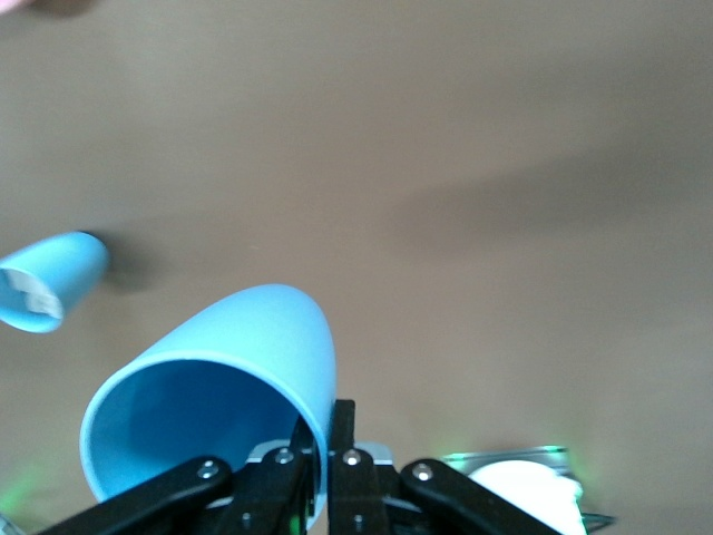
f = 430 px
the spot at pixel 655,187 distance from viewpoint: 42.3 cm
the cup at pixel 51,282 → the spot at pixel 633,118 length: 57.5 cm
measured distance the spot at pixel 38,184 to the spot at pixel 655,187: 65.0 cm
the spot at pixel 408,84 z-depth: 39.4 cm
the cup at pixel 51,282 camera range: 41.9 cm
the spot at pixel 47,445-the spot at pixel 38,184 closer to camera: the spot at pixel 38,184
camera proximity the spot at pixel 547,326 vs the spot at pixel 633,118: the spot at pixel 633,118
